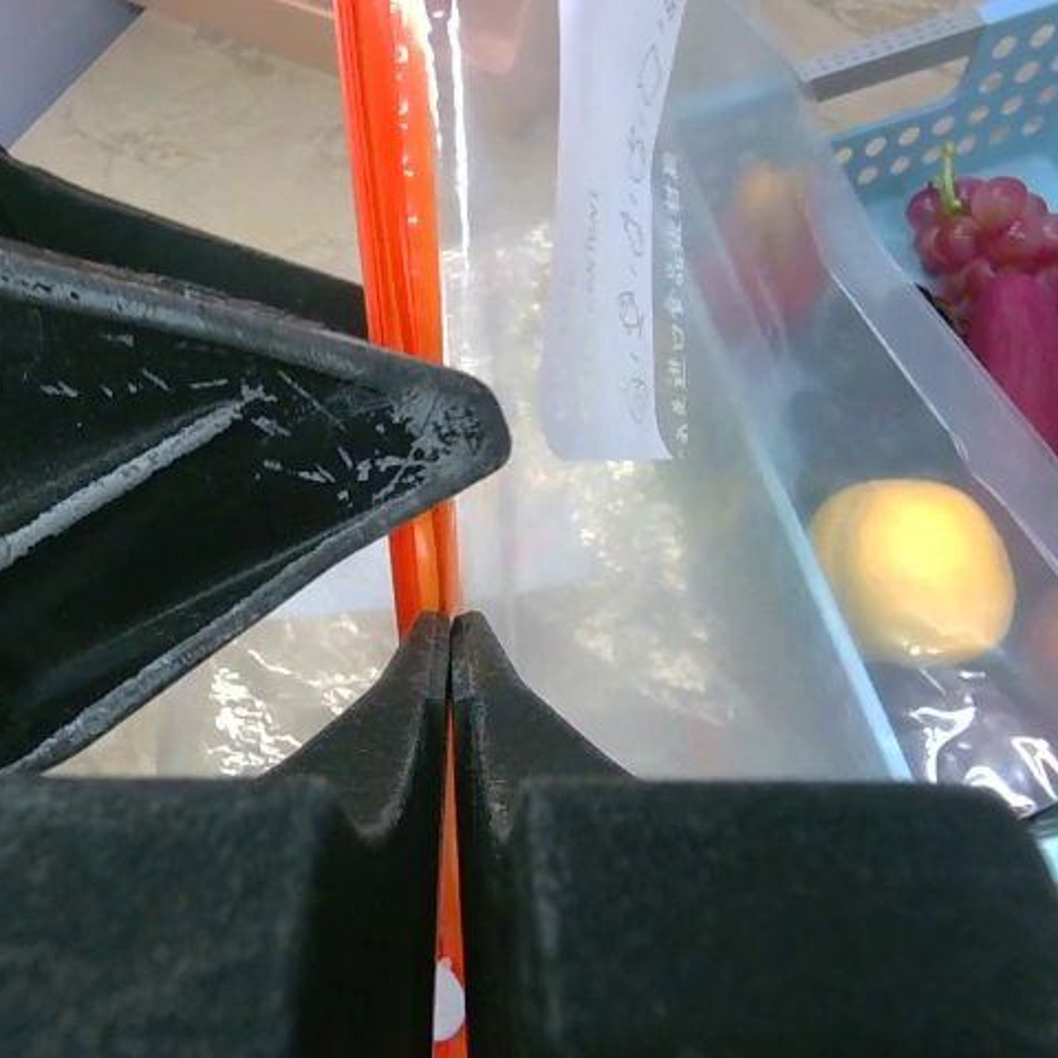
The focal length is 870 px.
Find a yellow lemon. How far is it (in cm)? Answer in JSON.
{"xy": [915, 563], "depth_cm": 25.9}
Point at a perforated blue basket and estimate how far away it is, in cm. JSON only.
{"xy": [1048, 109], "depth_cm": 36.8}
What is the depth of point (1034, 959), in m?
0.03
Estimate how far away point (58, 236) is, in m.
0.16
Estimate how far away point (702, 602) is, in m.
0.33
